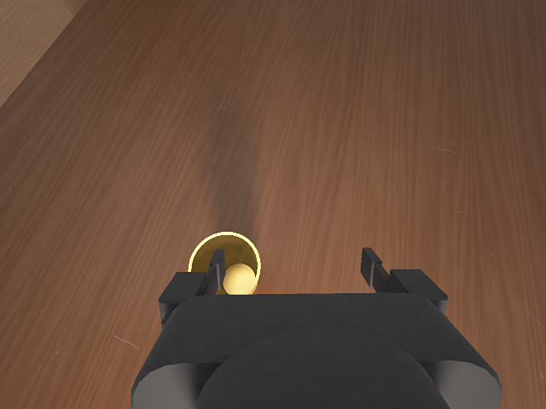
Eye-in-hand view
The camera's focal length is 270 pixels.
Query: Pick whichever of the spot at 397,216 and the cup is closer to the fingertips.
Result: cup
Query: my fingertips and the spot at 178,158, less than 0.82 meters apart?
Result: Yes
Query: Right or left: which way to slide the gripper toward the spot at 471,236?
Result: right
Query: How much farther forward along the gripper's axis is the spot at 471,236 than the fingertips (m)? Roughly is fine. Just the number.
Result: 0.22
